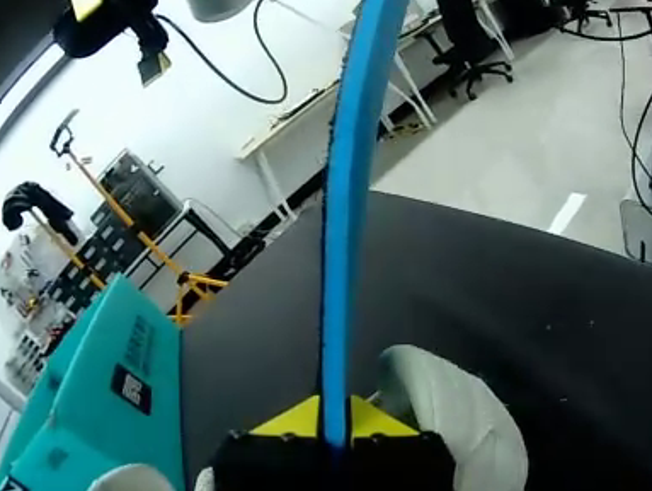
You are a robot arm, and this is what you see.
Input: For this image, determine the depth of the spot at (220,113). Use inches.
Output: Approximately 108.3 inches.
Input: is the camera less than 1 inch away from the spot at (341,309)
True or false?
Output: false
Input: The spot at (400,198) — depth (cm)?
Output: I'd say 47.5 centimetres.
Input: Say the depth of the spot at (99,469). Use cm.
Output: 22.7 centimetres, roughly.
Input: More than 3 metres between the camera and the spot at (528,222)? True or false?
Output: false
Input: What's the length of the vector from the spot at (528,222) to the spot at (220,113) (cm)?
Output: They're about 243.6 centimetres apart.
